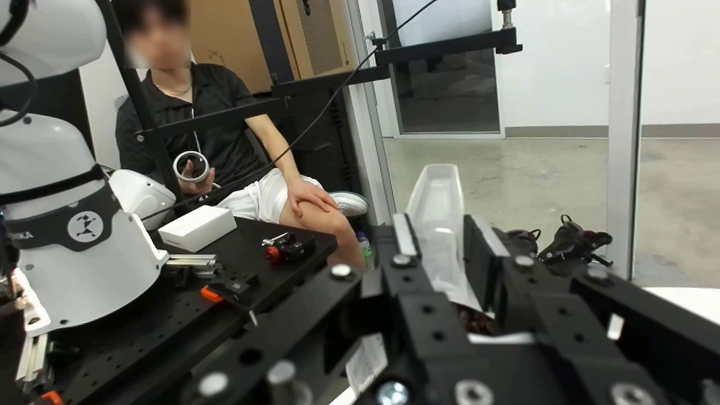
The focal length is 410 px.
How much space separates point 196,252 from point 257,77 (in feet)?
5.418

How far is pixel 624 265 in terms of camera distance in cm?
165.3

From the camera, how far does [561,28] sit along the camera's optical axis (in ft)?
10.012

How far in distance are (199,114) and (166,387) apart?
138.9cm

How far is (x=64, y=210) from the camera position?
0.477 metres

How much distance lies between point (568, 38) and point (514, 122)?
775mm

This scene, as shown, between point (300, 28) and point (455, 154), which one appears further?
point (455, 154)

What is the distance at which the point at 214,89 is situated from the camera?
171.5cm

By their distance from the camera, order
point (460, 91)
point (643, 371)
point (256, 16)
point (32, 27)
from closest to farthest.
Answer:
point (643, 371) < point (32, 27) < point (256, 16) < point (460, 91)

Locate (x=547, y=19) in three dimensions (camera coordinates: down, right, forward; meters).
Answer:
(-1.364, 1.401, 3.083)

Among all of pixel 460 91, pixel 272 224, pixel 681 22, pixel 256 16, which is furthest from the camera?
pixel 460 91

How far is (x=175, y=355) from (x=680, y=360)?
48.8 cm

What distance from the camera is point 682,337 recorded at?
0.098 m

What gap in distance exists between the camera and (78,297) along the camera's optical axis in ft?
1.597

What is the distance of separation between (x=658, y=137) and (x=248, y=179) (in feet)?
9.284

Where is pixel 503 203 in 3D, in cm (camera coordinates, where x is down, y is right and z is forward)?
(0.6, 91.2, 260.8)

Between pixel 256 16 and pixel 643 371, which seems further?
pixel 256 16

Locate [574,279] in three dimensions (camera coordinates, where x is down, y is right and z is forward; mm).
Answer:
(23, 64, 124)

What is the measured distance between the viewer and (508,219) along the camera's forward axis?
7.850 feet

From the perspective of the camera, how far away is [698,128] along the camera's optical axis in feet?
8.845

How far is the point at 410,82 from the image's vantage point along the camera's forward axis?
4.204 metres

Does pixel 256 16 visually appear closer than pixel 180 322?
No

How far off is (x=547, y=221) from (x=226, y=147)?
172.7 cm
